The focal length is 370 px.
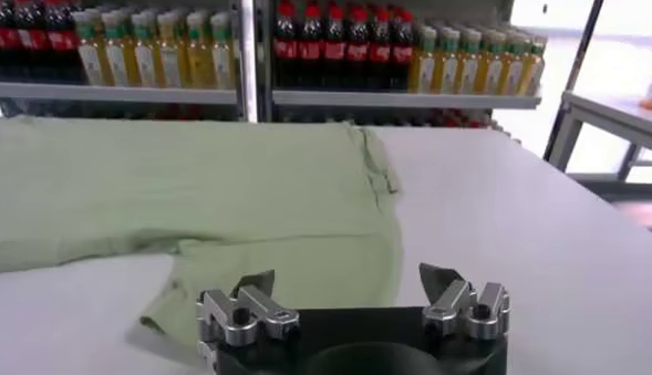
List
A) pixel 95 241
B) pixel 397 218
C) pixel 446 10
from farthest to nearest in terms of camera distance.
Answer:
pixel 446 10 → pixel 397 218 → pixel 95 241

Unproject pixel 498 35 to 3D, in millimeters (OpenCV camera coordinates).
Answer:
(434, -380, 909)

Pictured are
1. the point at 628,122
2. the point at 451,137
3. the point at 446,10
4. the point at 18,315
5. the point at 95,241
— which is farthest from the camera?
the point at 446,10

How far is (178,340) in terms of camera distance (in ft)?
0.748

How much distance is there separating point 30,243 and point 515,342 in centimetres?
37.0

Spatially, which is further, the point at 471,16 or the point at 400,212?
the point at 471,16

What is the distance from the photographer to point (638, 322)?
0.844 feet

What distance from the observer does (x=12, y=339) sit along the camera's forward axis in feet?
0.742

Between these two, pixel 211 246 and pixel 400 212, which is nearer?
pixel 211 246

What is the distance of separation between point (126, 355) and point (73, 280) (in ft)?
0.280

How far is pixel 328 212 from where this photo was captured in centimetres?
35.5

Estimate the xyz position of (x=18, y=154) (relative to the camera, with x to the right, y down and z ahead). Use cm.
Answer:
(-34.0, -3.6, 41.8)

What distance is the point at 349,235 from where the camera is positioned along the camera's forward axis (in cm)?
32.8

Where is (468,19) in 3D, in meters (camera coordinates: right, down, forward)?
(0.454, -0.533, 1.155)

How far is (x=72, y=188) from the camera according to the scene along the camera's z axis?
367 mm

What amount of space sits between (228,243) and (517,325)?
9.11 inches

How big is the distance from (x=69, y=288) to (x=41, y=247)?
0.058 metres

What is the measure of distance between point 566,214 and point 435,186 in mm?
139

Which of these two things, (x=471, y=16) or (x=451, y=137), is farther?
(x=471, y=16)

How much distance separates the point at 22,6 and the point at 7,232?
31.47 inches

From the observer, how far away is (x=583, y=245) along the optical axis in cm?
33.4

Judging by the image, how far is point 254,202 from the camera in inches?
14.48

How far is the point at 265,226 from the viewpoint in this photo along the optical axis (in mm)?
331
